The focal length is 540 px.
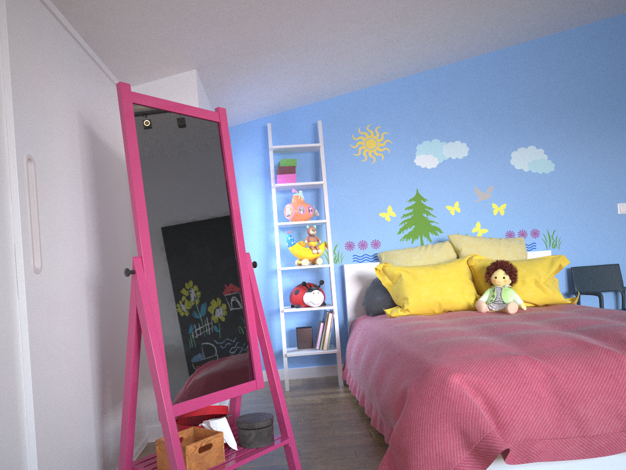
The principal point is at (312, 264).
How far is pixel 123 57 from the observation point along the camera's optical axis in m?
2.36

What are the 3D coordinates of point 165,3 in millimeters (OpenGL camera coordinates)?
(-554, 982, -2039)

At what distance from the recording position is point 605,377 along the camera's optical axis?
1900 mm

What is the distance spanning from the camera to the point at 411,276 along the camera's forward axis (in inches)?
134

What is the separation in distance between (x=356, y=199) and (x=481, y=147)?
1021 millimetres

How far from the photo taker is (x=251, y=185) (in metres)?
3.94

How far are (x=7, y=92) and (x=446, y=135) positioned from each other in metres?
3.18

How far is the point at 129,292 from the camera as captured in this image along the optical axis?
2.56 meters

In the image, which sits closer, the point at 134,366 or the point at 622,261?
the point at 134,366

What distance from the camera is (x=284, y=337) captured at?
3638 mm

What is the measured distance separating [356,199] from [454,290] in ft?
3.55

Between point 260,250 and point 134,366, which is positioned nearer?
point 134,366

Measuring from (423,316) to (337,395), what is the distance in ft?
2.40

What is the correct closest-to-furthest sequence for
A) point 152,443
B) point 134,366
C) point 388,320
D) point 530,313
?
point 134,366 < point 152,443 < point 530,313 < point 388,320

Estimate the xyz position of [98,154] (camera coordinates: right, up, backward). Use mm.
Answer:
(-887, 455, -2235)

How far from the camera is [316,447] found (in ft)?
8.03

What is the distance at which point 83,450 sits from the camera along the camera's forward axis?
185 centimetres

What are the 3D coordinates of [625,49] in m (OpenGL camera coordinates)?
(2.39, 1.64, -4.14)

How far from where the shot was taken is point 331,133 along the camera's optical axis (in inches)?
157

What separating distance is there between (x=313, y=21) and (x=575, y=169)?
254 cm

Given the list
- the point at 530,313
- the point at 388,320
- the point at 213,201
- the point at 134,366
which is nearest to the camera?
the point at 134,366

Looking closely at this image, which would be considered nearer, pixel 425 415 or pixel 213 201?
pixel 425 415

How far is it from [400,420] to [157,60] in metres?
1.90
